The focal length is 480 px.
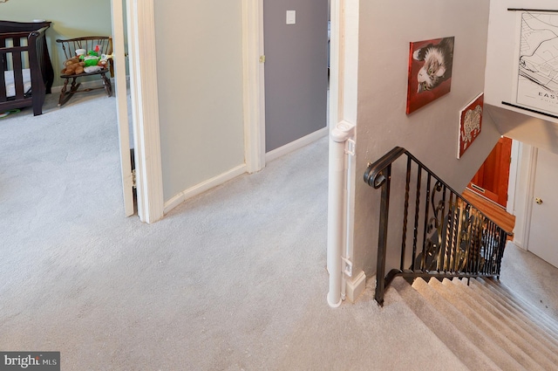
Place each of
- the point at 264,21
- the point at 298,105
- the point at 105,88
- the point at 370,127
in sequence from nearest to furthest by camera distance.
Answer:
the point at 370,127, the point at 264,21, the point at 298,105, the point at 105,88

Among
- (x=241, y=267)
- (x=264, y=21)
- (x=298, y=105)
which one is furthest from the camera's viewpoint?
(x=298, y=105)

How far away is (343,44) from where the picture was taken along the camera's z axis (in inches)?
73.4

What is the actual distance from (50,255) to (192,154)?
103cm

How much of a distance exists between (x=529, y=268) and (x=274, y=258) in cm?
432

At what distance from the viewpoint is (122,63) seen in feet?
8.51

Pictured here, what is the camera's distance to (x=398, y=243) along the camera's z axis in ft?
8.31

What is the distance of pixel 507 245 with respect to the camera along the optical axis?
238 inches

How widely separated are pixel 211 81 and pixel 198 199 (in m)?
0.77

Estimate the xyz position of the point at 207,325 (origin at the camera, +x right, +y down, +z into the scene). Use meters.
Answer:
(-0.30, 0.58, 2.00)

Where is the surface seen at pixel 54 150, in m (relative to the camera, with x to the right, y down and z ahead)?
(-1.83, -0.28, 3.90)

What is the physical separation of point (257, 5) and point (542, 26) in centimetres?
179

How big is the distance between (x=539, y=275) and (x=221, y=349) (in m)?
4.80

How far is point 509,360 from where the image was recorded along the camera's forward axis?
6.52 feet

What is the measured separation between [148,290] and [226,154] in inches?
53.6

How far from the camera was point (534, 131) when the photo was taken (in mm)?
3689

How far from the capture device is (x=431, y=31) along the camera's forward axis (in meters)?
2.32

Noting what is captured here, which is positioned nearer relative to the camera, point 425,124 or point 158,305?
point 158,305

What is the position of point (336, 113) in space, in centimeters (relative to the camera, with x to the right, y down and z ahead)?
(24, -31, 204)

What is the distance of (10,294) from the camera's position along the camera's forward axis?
7.14 ft

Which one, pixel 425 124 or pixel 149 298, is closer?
pixel 149 298

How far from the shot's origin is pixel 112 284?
228 centimetres

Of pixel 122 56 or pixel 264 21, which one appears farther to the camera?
pixel 264 21
